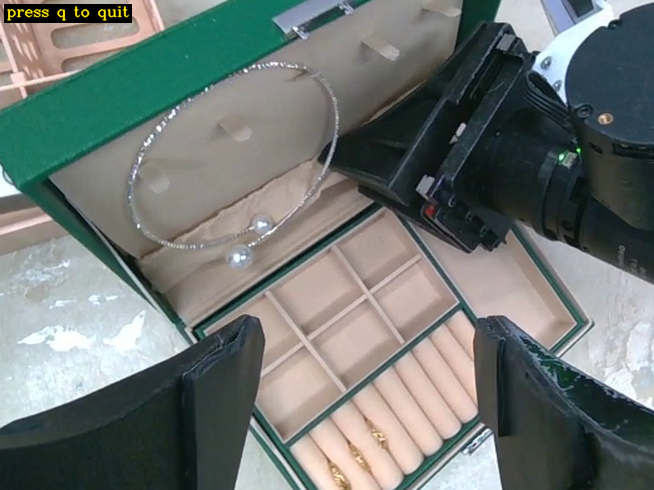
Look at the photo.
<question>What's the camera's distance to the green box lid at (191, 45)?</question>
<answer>About 7.5 inches</answer>
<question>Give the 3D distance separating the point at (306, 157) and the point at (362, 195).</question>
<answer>About 2.6 inches</answer>
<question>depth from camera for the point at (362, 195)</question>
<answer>About 14.1 inches</answer>
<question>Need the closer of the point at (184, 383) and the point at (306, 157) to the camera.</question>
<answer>The point at (184, 383)</answer>
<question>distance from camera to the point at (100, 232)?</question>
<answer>About 9.5 inches</answer>
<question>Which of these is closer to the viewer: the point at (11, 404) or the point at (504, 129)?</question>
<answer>The point at (504, 129)</answer>
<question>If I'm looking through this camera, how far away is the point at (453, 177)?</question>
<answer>About 9.6 inches</answer>
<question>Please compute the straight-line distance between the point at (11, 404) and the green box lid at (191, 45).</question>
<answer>About 11.2 inches</answer>
